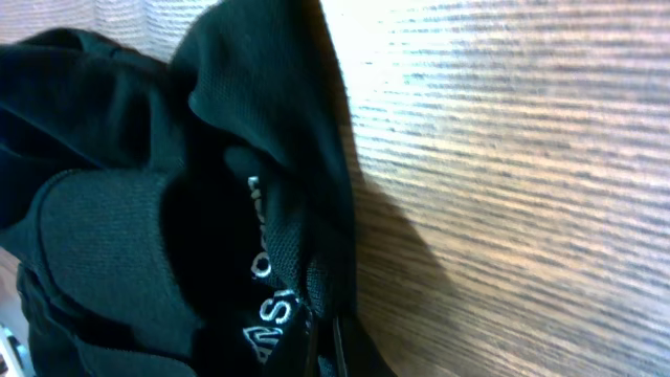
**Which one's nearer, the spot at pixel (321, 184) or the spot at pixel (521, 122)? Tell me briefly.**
The spot at pixel (521, 122).

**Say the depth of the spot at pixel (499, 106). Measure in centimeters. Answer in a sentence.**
I'd say 7.5 cm.

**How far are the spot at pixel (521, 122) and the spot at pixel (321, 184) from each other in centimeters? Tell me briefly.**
Around 5.1 cm.

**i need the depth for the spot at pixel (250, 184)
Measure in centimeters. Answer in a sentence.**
The depth is 9.6 cm.

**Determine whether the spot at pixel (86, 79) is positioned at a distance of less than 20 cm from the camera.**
Yes.

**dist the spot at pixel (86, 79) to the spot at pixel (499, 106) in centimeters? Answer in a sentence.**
The distance is about 10.9 cm.

